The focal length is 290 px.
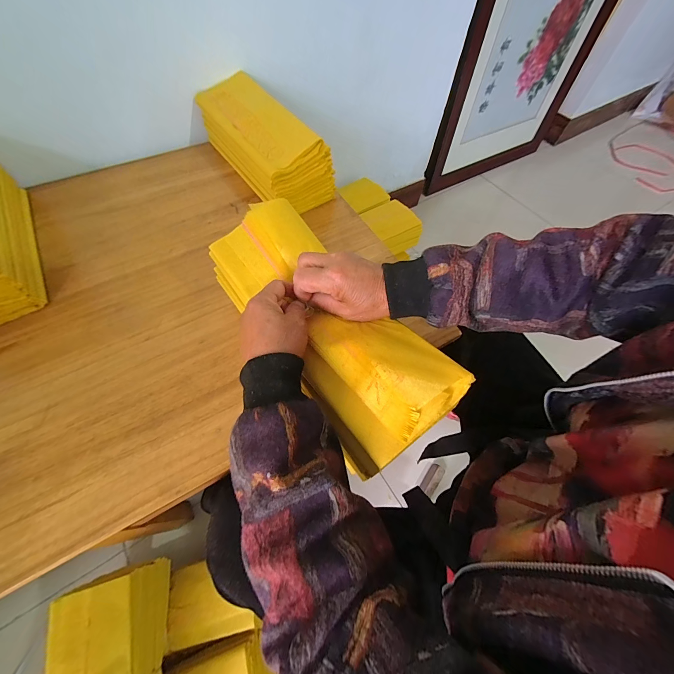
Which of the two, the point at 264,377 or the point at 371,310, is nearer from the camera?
the point at 264,377

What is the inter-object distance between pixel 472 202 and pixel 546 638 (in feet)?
4.85

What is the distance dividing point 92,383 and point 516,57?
5.047 feet

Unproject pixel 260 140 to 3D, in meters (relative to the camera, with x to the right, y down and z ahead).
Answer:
(-0.133, -0.342, 0.505)

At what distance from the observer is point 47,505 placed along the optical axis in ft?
1.04

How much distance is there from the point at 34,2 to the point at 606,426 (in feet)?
3.88

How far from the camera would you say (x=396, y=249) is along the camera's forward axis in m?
0.84

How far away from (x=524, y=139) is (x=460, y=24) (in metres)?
0.77

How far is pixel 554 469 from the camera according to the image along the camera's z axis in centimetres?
24.8

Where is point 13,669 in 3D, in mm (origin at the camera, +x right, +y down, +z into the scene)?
(-655, 672, 587)

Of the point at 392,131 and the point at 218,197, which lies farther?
the point at 392,131

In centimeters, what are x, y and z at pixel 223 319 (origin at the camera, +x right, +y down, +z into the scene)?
(-16.9, -2.6, 43.2)

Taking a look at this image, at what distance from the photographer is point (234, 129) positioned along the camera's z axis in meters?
0.52

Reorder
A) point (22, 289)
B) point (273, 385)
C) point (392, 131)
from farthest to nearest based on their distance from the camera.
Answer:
point (392, 131), point (22, 289), point (273, 385)

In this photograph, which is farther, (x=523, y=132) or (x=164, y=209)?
(x=523, y=132)

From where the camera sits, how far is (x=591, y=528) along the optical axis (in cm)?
15.3

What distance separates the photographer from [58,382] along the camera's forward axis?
383mm

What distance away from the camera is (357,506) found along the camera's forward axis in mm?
218

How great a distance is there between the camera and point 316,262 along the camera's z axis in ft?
0.99

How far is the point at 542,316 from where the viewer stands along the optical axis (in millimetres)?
276

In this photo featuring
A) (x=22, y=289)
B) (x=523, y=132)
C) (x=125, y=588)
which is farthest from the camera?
(x=523, y=132)

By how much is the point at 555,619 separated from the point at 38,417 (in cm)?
52.3

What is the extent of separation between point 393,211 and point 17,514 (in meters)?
0.91
